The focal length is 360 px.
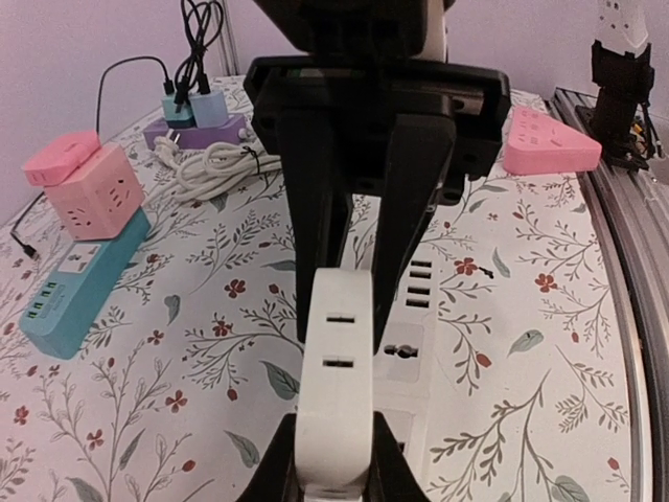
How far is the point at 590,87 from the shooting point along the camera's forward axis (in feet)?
1.756

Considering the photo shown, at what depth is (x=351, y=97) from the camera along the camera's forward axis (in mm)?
114

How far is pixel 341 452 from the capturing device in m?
0.066

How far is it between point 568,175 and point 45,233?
0.610 meters

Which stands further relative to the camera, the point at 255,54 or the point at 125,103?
the point at 255,54

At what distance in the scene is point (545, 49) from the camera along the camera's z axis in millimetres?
525

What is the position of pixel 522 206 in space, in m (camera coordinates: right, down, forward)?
(0.175, -0.036, 0.294)

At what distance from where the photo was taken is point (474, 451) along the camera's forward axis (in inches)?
5.99

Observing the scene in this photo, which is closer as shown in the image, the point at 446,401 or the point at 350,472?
the point at 350,472

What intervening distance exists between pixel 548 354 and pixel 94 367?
30.2 cm

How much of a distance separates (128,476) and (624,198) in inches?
19.32

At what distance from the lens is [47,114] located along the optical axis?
40.2 cm

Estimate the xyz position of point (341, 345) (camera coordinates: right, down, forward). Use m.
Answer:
(0.002, 0.024, 0.083)

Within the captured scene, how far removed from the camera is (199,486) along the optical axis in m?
0.148

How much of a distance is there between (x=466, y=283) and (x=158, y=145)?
39.2cm

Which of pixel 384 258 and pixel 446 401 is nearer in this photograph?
pixel 384 258

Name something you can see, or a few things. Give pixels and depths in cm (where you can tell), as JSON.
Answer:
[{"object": "pink cube", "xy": [99, 200], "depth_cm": 23.7}, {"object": "coiled white cord", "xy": [214, 168]}, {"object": "pink triangle", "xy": [549, 141], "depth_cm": 32.8}, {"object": "white plug", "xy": [335, 366], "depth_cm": 8.0}, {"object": "teal strip", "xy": [78, 294], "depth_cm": 22.1}, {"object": "purple block", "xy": [200, 130], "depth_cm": 41.7}]

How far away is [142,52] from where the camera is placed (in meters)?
0.543
